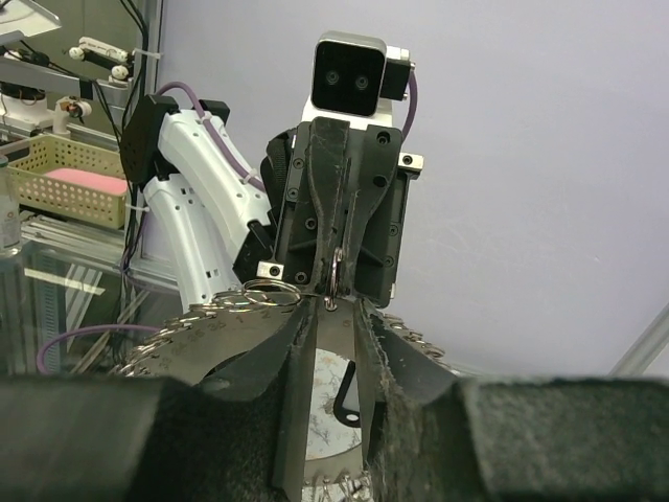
- Could you estimate how far pixel 386,135 is from the camera?
A) 0.225 metres
B) 0.149 metres
- A
- Next, the distance between pixel 319,195 and pixel 327,144.
A) 0.037 metres
B) 0.069 metres
C) 0.020 metres
- A
- How far is pixel 253,187 away from pixel 28,223?
A) 1.282 metres
B) 0.643 metres
- B
- Checking: how far is pixel 502,67 from pixel 386,135?
A) 0.487 metres
B) 0.274 metres
- A
- Pixel 327,144 or pixel 502,67: which one is nearer the camera?
A) pixel 502,67
B) pixel 327,144
- B
- How far does pixel 404,69 lie from the point of view of this shot?
A) 0.401 metres
B) 0.237 metres
- B
- What is the depth separation between pixel 253,187 and pixel 28,223, the farther of the two?
A) 1.493 metres
B) 0.385 metres
C) 0.758 metres
- B
- please estimate depth for pixel 319,195
A) 0.194 metres
B) 0.113 metres
- A
